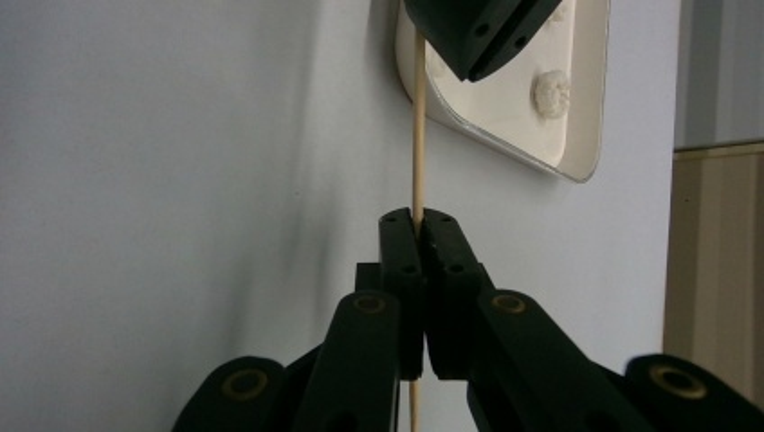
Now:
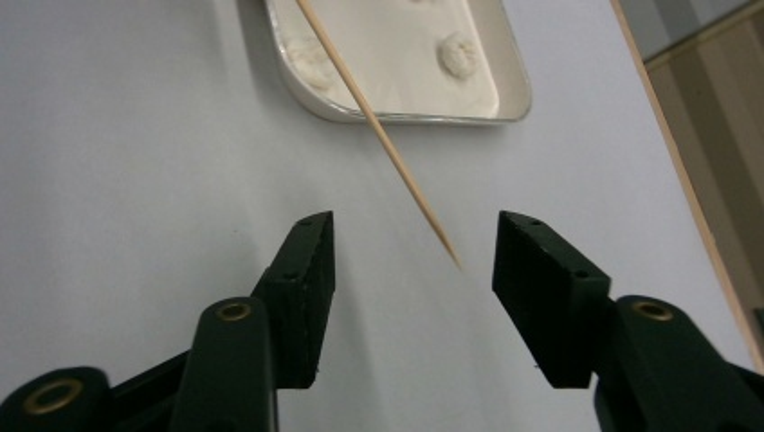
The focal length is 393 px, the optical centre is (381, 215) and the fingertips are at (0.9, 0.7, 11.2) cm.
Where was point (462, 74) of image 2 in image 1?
[546, 114]
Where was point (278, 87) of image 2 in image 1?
[386, 53]
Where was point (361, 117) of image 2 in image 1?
[458, 125]
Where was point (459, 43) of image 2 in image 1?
[559, 82]
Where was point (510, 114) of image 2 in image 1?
[572, 172]
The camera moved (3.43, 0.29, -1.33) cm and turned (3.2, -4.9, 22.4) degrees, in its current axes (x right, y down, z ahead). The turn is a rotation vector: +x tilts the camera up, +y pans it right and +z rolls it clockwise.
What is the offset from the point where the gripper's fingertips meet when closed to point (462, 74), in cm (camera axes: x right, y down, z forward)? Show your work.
Match in image 1: (546, 114)
Lens distortion: small
With the camera's turn undone = (546, 114) rotated by (-3.2, 4.9, -22.4) degrees = (534, 71)
Parallax in x = 534 - 462 = 72 px
Pixels from centre = 534 - 381 = 153 px
Depth = (focal length * move right - pixels from centre * move ahead) / parallax = (393 * 3.43 - 153 * (-1.33)) / 72 = (1347.99 - (-203.49)) / 72 = 1551.48 / 72 = 21.5 cm
Right of the camera = (x - centre x) * depth / focal length = (462 - 381) * 21.5 / 393 = 4.4 cm
Down from the camera = (y - centre y) * depth / focal length = (74 - 215) * 21.5 / 393 = -7.7 cm
From the fingertips = (right, down, depth) - fingertips = (4.4, -7.7, 21.5) - (0.9, 0.7, 11.2) = (3.5, -8.4, 10.3) cm
Between the fingers? no
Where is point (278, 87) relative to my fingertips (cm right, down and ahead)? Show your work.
Match in image 1: (386, 53)
Lens distortion: small
With the camera's turn undone = (386, 53) rotated by (-3.2, 4.9, -22.4) degrees = (362, 82)
Parallax in x = 362 - 278 = 84 px
Pixels from centre = 362 - 381 = -19 px
Depth = (focal length * move right - pixels from centre * move ahead) / parallax = (393 * 3.43 - (-19) * (-1.33)) / 84 = (1347.99 - 25.27) / 84 = 1322.72 / 84 = 15.7 cm
Right of the camera = (x - centre x) * depth / focal length = (278 - 381) * 15.7 / 393 = -4.1 cm
Down from the camera = (y - centre y) * depth / focal length = (87 - 215) * 15.7 / 393 = -5.1 cm
From the fingertips = (right, down, depth) - fingertips = (-4.1, -5.1, 15.7) - (0.9, 0.7, 11.2) = (-5.0, -5.8, 4.5) cm
Between the fingers? no
